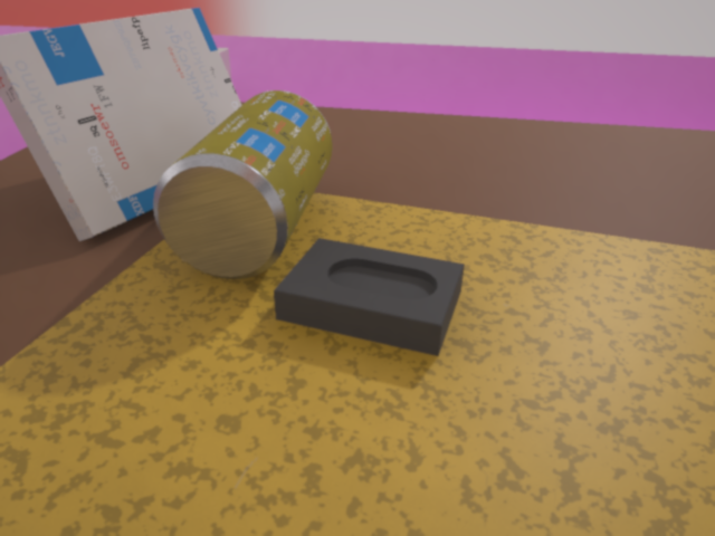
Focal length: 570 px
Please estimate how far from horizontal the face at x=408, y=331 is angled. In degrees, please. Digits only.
90

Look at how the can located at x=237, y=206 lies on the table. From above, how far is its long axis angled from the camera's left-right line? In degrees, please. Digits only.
81

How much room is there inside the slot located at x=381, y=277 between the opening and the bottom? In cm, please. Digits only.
0.5

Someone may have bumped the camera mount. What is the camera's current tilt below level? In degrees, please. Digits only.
31

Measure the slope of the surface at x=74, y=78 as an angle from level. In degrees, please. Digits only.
64

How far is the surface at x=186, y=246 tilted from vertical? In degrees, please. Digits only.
0

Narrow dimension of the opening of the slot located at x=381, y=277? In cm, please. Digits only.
2.6

